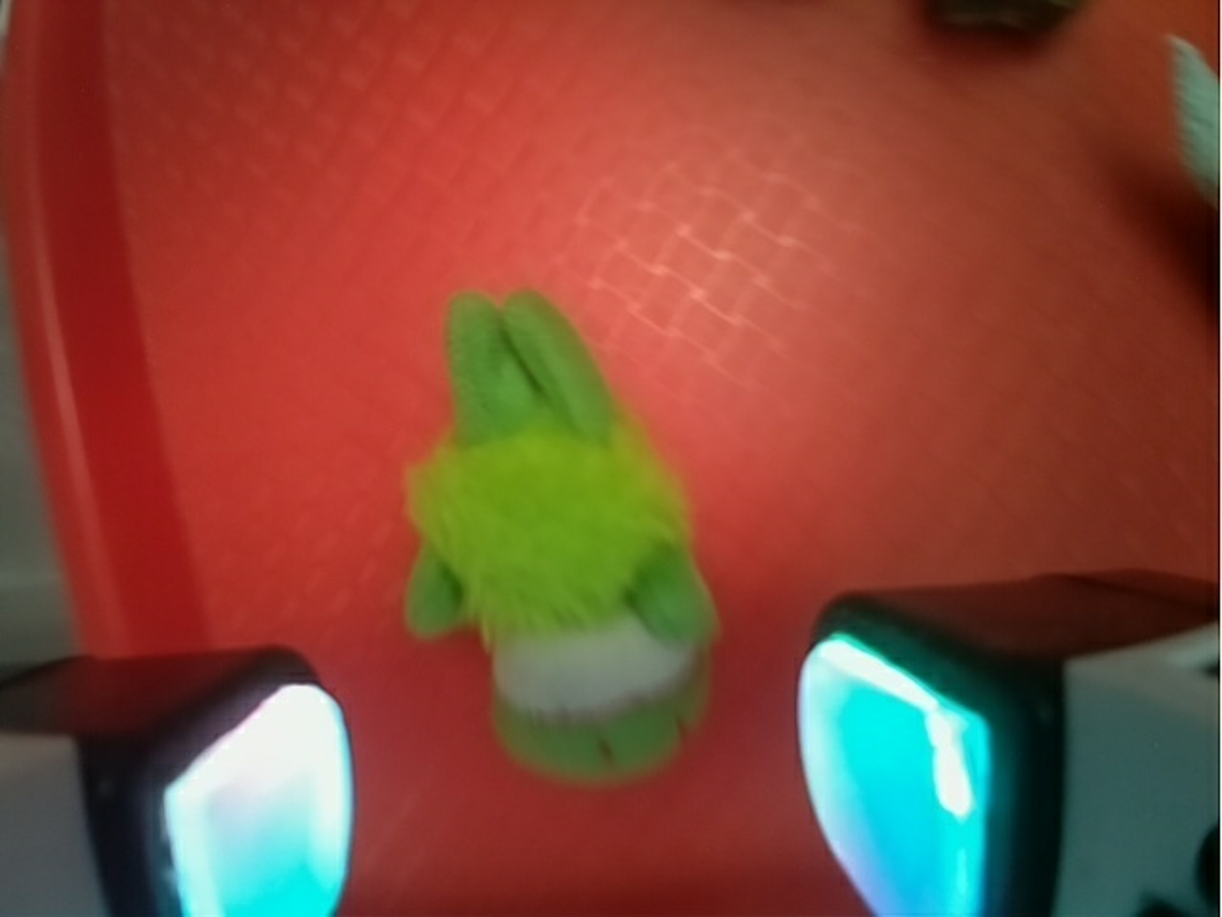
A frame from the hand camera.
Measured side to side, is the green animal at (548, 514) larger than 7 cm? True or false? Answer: False.
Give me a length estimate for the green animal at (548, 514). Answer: Somewhere around 6.7 cm.
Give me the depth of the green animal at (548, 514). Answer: Maybe 8.6 cm.
